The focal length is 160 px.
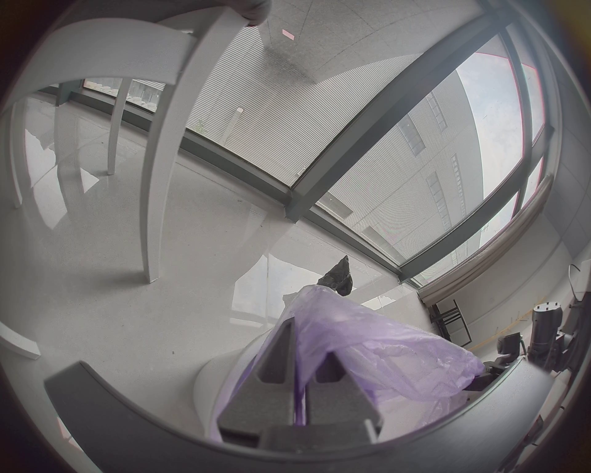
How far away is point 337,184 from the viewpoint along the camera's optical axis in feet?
2.60

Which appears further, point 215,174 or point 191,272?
point 215,174

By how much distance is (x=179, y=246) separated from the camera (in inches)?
13.52

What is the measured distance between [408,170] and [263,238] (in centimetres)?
84.8

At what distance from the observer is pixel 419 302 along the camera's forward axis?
1.59 m

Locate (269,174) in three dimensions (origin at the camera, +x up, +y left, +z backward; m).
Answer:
(0.300, 0.133, -0.736)

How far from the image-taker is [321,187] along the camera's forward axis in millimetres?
643

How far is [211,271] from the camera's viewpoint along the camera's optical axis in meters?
0.37

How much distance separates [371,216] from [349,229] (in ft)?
0.54

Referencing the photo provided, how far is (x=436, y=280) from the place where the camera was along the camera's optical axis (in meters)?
1.64

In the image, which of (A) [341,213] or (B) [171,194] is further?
(A) [341,213]

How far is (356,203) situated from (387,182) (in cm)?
21.8

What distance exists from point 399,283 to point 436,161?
1167 mm

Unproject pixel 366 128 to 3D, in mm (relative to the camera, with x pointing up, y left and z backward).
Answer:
(399, -256, -492)

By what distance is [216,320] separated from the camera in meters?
0.31

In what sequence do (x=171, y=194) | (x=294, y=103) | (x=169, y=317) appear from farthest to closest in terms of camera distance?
(x=294, y=103), (x=171, y=194), (x=169, y=317)

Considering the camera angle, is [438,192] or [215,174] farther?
[438,192]

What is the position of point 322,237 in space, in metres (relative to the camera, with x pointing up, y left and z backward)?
(-0.006, -0.136, -0.848)

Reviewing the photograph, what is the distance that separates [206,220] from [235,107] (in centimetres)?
47.2

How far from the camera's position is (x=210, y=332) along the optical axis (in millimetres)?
282

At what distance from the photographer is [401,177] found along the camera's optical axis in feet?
2.53

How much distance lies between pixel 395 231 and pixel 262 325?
111.4 centimetres

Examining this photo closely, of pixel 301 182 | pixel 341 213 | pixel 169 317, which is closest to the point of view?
pixel 169 317
